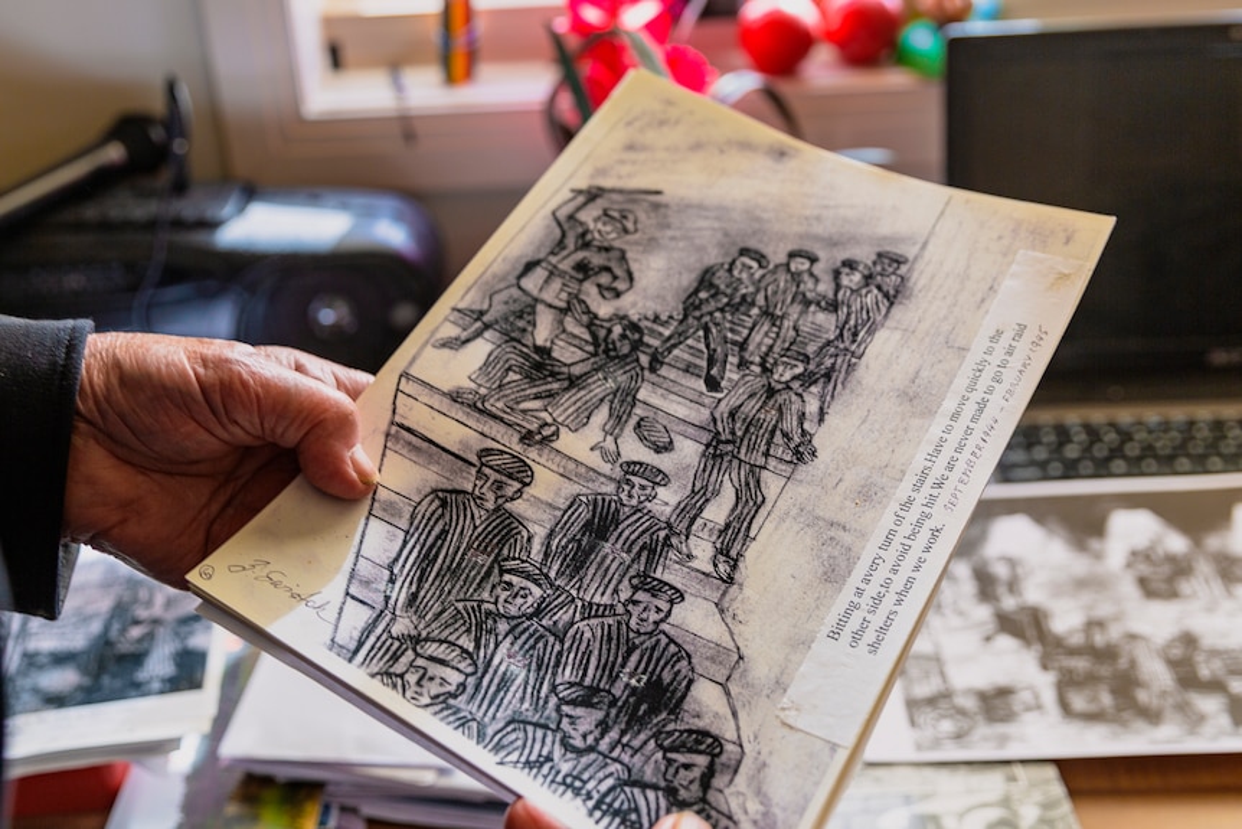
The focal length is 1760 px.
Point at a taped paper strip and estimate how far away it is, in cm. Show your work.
Pixel: (931, 508)
Edges: (814, 733), (1056, 261)
Size in pixels = √((1056 − 814)² + (733 − 261)²) = 530 px
True size ≈ 19.0 cm
Distance = focal length × true size / size in pixels = 1760 × 19.0 / 530 = 63.1 cm
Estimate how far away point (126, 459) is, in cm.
68.9
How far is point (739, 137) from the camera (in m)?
0.733
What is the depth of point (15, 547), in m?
0.664
